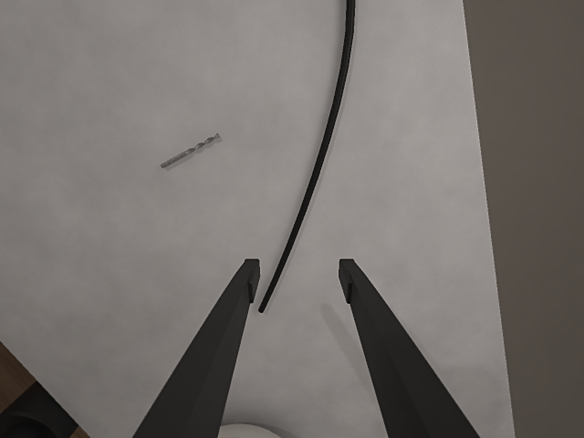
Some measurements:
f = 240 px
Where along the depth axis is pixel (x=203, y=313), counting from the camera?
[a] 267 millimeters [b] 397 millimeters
a
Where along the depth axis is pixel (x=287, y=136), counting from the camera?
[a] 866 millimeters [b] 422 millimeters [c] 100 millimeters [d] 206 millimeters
d
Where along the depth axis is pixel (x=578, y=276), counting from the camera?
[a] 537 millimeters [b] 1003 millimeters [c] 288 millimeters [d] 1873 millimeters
b
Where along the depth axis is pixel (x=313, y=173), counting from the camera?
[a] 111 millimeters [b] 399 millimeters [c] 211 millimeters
c
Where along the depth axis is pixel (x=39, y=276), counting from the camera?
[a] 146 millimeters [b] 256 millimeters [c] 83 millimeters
b
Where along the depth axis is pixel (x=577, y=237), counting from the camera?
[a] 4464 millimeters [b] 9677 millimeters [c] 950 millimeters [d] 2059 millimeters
c
